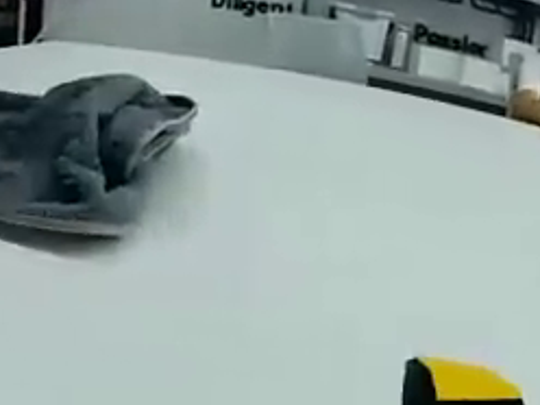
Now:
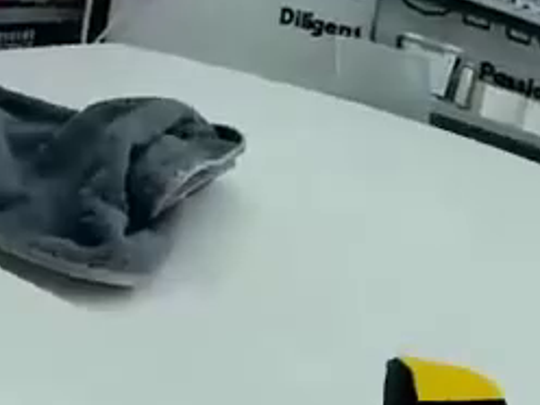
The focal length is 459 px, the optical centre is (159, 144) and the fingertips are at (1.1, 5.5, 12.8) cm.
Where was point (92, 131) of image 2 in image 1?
[57, 110]
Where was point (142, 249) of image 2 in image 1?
[122, 202]
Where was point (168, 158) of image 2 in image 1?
[133, 123]
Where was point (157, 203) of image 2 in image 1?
[129, 163]
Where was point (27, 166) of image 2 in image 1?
out of view
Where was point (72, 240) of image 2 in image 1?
[57, 201]
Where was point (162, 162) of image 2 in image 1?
[128, 127]
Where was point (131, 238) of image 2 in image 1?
[111, 193]
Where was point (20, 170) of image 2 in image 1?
out of view
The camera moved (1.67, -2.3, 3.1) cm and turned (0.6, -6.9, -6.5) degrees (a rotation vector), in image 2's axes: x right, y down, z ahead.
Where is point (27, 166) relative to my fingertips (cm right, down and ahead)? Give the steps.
In image 1: out of view, so can't triangulate
Estimated depth ≈ 34.7 cm
Right of the camera ≈ -10.3 cm
Down from the camera ≈ 1.8 cm
Offset = (right, down, depth) − fingertips = (-10.3, 1.8, 34.7) − (1.1, 5.5, 12.8) = (-11.4, -3.7, 21.9) cm
If I closed now, would that point be between the fingertips? no
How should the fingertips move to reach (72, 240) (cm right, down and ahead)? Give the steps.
In image 1: (57, 201)
Lens distortion: small
With the camera's turn undone = (57, 201) rotated by (-0.6, 6.9, 6.5) degrees = (108, 196)
Parallax in y = 196 − 240 = -44 px
Pixels from centre = 196 − 144 = 52 px
Depth = (focal length × move down − pixels from centre × move ahead) ÷ parallax = (459 × (-2.3) − 52 × 3.1) ÷ (-44) = (-1055.7 − 161.2) ÷ (-44) = -1216.9 ÷ (-44) = 27.7 cm
Right of the camera ≈ -5.4 cm
Down from the camera ≈ 6.0 cm
Offset = (right, down, depth) − fingertips = (-5.4, 6.0, 27.7) − (1.1, 5.5, 12.8) = (-6.5, 0.5, 14.9) cm
If I closed now, would that point be between the fingertips? no
